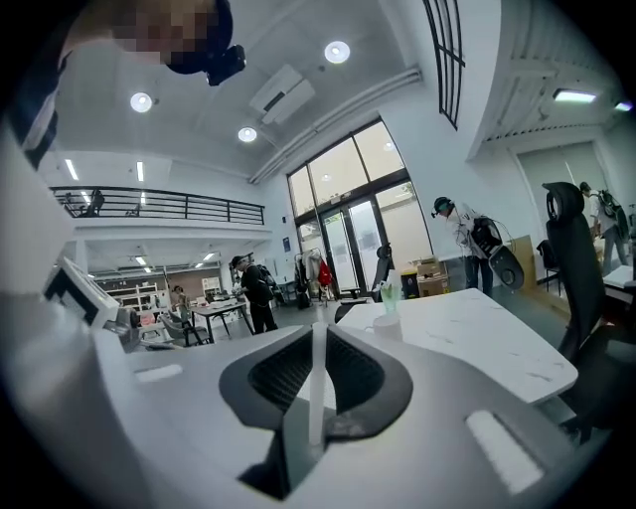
depth from camera for the cup at <385, 324>
Round it. Answer: The depth is 0.4 m.
